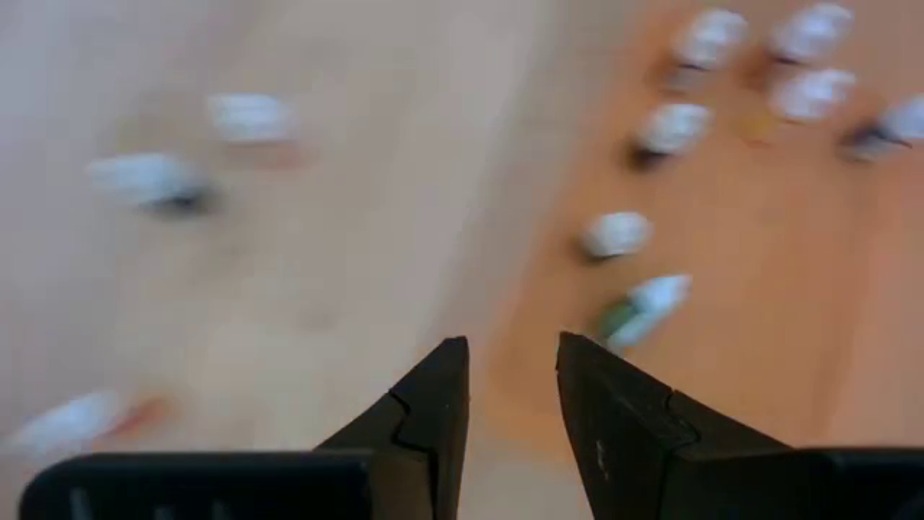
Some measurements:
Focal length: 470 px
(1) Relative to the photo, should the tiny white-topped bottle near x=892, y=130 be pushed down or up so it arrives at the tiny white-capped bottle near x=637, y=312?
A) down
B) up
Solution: A)
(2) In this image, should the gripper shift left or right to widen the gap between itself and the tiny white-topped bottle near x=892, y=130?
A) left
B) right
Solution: A)
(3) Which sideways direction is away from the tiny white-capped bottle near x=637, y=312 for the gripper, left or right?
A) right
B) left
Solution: B)
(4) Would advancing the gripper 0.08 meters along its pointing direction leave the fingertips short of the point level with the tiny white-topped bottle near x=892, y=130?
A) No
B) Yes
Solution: B)
